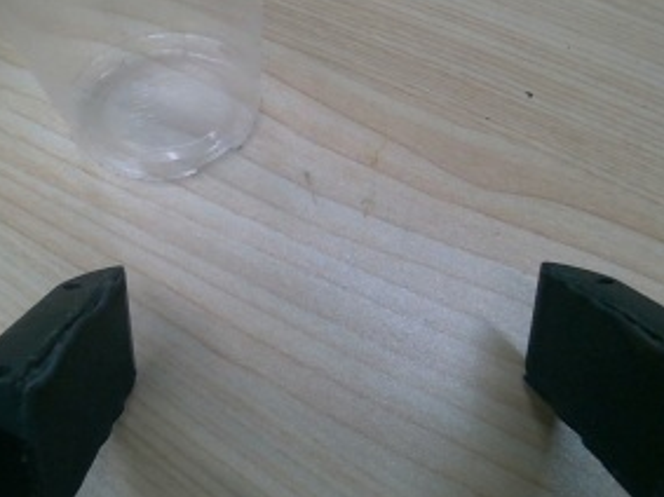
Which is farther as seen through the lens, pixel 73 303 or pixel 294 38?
pixel 294 38

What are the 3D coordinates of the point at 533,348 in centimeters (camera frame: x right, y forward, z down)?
(3.6, 9.4, 1.8)

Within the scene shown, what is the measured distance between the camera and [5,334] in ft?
0.20

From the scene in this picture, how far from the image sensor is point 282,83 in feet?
0.46

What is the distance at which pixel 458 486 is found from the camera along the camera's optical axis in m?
0.09

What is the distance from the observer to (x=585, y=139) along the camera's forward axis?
13.7 cm

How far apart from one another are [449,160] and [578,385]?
0.222ft

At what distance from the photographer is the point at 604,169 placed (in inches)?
5.22

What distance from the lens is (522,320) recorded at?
0.360ft

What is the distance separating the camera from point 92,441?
0.07 m

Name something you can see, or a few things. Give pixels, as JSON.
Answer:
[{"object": "clear plastic cup", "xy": [158, 94]}]

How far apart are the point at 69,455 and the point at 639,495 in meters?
0.07

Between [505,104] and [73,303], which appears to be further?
[505,104]

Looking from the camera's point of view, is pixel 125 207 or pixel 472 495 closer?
pixel 472 495

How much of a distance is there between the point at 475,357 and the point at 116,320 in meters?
0.07

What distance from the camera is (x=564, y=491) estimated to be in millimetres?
93

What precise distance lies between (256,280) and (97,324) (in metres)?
0.04

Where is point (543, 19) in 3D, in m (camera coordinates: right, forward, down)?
(0.064, 0.162, -0.070)
